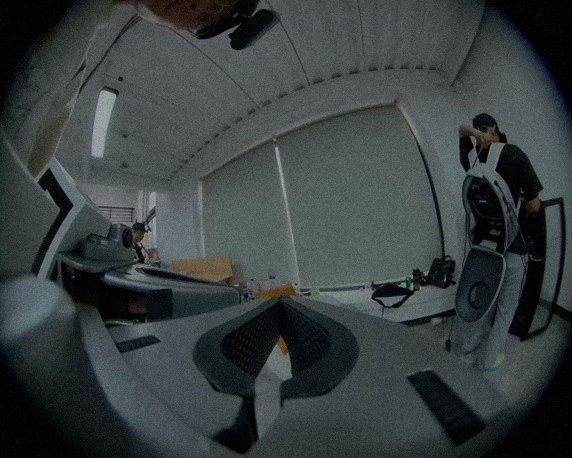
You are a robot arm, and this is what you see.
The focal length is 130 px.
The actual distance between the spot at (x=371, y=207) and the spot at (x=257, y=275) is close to 171 centimetres.
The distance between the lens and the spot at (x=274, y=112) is 150 centimetres.
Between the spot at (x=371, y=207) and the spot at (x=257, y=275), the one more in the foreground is the spot at (x=371, y=207).
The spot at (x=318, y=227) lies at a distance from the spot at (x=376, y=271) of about 84 centimetres.
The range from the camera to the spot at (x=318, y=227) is 156 centimetres.
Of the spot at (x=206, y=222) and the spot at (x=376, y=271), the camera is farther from the spot at (x=206, y=222).
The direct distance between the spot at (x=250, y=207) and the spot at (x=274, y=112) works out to 137 centimetres.
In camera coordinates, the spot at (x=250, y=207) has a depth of 192 centimetres.
